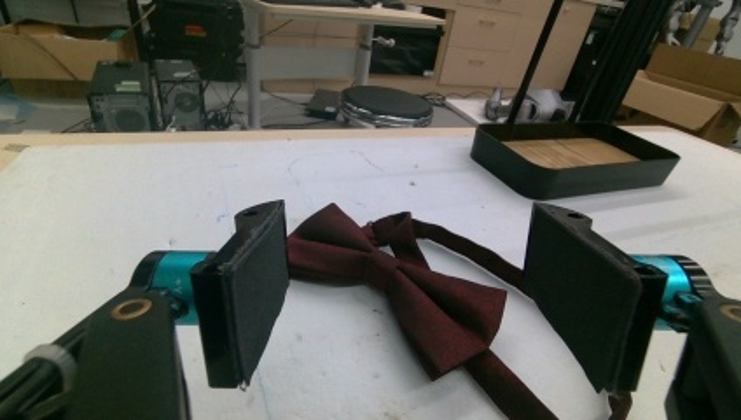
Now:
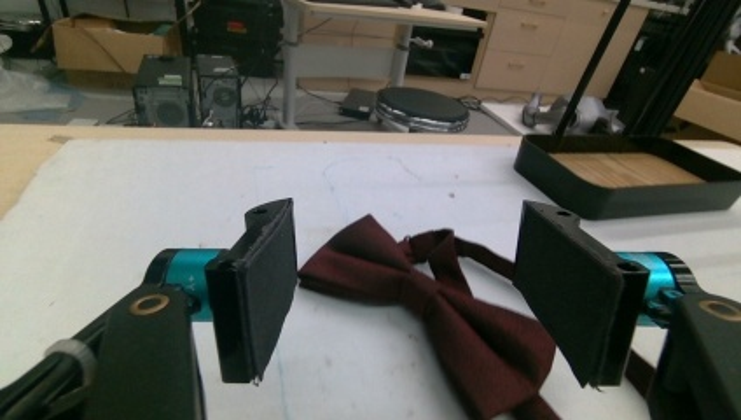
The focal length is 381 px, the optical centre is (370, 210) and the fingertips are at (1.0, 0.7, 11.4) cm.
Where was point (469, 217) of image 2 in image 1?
[429, 203]
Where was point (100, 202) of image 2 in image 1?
[65, 206]
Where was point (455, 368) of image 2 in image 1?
[414, 333]
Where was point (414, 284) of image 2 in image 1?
[376, 262]
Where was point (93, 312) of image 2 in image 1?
[65, 310]
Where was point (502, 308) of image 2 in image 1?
[456, 278]
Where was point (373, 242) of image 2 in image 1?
[337, 228]
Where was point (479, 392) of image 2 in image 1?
[436, 352]
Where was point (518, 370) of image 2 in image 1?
[470, 330]
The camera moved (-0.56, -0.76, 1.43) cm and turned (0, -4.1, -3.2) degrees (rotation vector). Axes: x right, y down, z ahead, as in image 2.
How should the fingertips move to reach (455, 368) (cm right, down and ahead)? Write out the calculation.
Same point in image 1: (414, 333)
Lens distortion: small
Corrected for the turn = (414, 333) rotated by (0, 4.1, 3.2) degrees = (435, 337)
Parallax in y = 337 - 368 = -31 px
Pixels from centre = 337 - 210 = 127 px
Depth = (focal length · move down - pixels from centre · move ahead) / parallax = (381 · (-0.76) - 127 · 1.43) / (-31) = (-289.56 - 181.61) / (-31) = -471.17 / (-31) = 15.2 cm
Right of the camera = (x - centre x) · depth / focal length = (455 - 370) · 15.2 / 381 = 3.4 cm
Down from the camera = (y - centre y) · depth / focal length = (368 - 210) · 15.2 / 381 = 6.3 cm
Offset = (right, down, depth) - fingertips = (3.4, 6.3, 15.2) - (1.0, 0.7, 11.4) = (2.4, 5.6, 3.8) cm
Would the fingertips close on that exact spot? no
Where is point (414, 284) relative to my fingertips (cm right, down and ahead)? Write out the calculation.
Same point in image 1: (376, 262)
Lens distortion: small
Corrected for the turn = (376, 262) rotated by (0, 4.1, 3.2) degrees = (400, 263)
Parallax in y = 263 - 284 = -21 px
Pixels from centre = 263 - 210 = 53 px
Depth = (focal length · move down - pixels from centre · move ahead) / parallax = (381 · (-0.76) - 53 · 1.43) / (-21) = (-289.56 - 75.79) / (-21) = -365.35 / (-21) = 17.4 cm
Right of the camera = (x - centre x) · depth / focal length = (414 - 370) · 17.4 / 381 = 2.0 cm
Down from the camera = (y - centre y) · depth / focal length = (284 - 210) · 17.4 / 381 = 3.4 cm
Offset = (right, down, depth) - fingertips = (2.0, 3.4, 17.4) - (1.0, 0.7, 11.4) = (1.0, 2.7, 6.0) cm
Would the fingertips close on that exact spot? no
